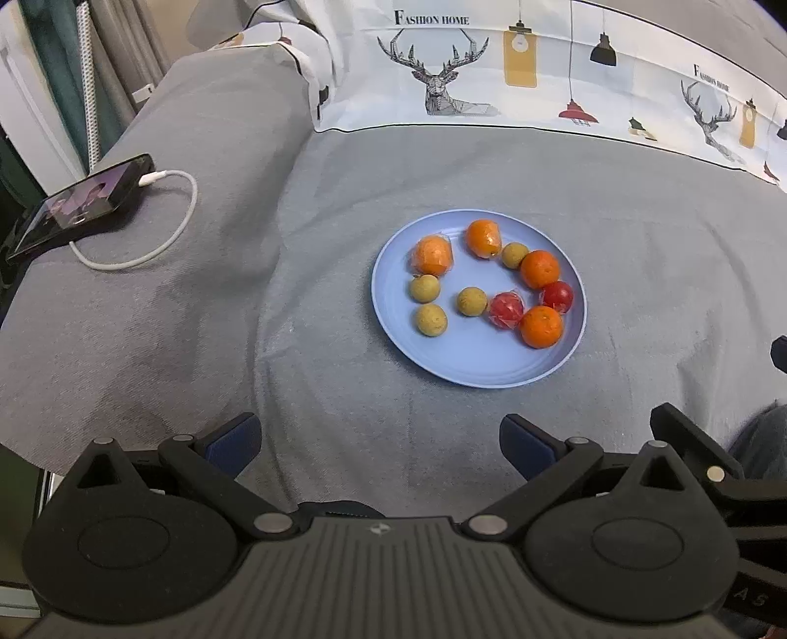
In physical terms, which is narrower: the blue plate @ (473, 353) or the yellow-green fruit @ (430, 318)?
The yellow-green fruit
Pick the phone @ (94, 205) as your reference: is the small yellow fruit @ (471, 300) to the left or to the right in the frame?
Right
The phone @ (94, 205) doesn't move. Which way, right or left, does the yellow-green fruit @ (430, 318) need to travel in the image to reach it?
Left
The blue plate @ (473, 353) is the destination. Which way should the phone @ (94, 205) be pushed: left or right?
Right
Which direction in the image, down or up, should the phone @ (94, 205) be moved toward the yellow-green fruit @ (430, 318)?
Down
